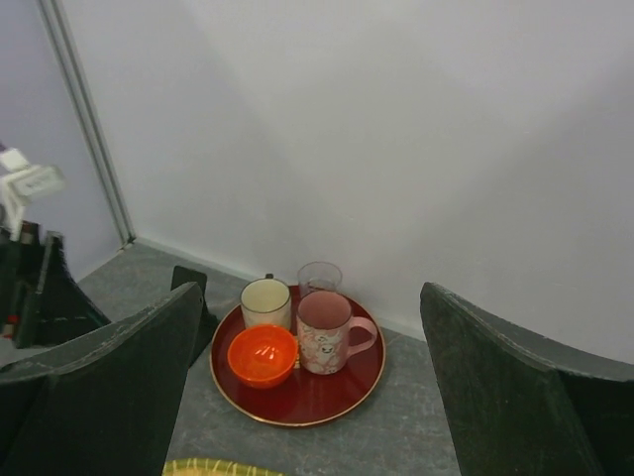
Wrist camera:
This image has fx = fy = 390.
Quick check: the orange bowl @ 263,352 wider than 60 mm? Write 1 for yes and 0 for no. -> 1
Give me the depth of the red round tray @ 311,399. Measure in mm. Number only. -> 609
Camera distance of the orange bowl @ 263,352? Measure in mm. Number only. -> 647
